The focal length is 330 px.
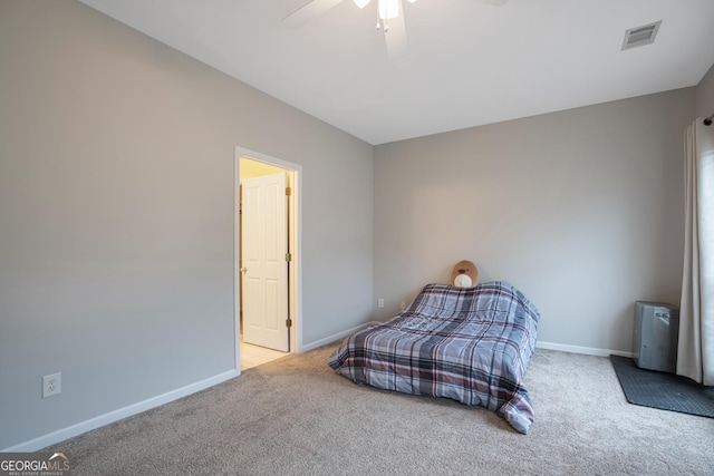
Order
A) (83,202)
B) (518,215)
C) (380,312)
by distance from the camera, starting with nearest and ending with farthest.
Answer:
(83,202) < (518,215) < (380,312)

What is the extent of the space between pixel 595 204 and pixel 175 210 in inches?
159

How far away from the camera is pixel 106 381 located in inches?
85.6

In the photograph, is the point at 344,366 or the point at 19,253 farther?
the point at 344,366

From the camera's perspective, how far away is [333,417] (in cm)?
228

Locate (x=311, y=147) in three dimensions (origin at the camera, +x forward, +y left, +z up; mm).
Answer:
(3822, 518, 1035)

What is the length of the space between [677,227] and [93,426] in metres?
5.03

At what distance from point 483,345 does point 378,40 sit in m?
2.42

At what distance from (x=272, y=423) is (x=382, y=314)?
9.18 feet

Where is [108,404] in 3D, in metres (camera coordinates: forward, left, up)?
(2.18, 1.62, -1.09)

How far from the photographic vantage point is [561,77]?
2.95 metres

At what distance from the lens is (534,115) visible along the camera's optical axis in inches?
151

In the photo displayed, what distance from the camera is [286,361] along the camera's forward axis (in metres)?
3.38

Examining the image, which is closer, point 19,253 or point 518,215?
point 19,253

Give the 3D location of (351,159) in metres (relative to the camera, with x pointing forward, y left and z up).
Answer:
(4.51, 0.07, 1.05)

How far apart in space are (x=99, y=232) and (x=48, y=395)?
98 cm

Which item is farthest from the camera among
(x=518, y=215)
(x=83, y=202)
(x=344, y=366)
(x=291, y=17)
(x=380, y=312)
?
(x=380, y=312)

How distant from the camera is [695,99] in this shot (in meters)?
3.13

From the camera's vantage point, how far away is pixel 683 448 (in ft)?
6.19

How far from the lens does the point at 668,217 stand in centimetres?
323

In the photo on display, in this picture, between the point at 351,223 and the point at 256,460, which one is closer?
the point at 256,460

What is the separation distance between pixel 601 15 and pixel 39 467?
4198mm

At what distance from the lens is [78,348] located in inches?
80.8
